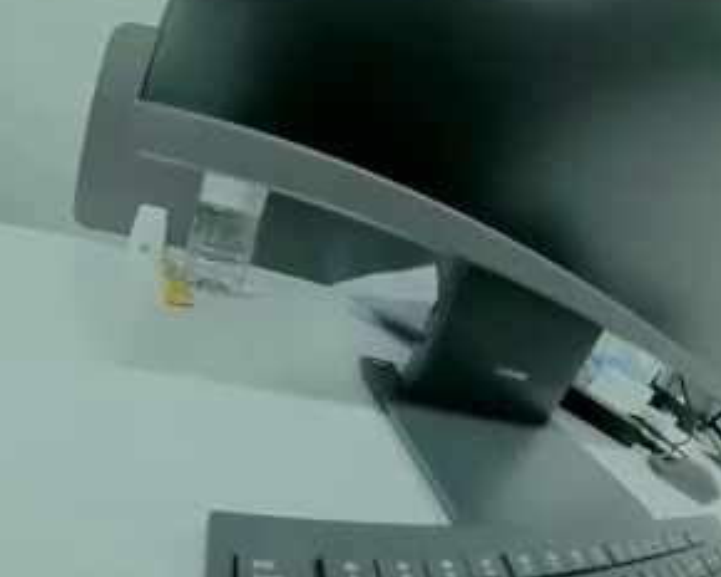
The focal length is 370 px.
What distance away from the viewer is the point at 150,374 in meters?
0.199

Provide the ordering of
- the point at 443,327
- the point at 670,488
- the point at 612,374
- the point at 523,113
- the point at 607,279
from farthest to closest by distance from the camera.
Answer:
1. the point at 612,374
2. the point at 670,488
3. the point at 443,327
4. the point at 607,279
5. the point at 523,113

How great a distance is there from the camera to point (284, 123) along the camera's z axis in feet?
0.422

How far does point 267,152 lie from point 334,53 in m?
0.042

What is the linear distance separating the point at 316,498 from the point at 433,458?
0.082 meters

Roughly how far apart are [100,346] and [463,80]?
0.784ft

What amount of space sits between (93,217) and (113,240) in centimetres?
3.9

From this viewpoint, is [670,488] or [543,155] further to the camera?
[670,488]

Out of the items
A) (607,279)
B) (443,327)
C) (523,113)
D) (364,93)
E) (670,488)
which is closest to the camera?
(364,93)

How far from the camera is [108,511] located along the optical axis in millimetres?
102

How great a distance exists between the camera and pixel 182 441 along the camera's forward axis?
15.4 cm

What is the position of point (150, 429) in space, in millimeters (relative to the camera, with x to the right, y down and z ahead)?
(-100, 62, 154)

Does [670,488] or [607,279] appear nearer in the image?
[607,279]

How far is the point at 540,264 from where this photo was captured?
0.574 feet

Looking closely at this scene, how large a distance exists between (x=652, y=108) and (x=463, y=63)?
0.120m

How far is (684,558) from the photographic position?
0.114 m

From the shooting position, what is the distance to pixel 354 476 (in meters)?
0.172

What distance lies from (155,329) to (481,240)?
22.6cm

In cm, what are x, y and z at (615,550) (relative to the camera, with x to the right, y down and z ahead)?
(10.5, 9.8, 10.9)

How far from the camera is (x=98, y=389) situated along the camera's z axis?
0.168 metres

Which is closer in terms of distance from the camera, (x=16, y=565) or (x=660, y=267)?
(x=16, y=565)

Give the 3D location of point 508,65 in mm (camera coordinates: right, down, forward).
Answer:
(59, -93, 148)

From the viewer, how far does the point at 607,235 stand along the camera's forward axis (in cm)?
18.7
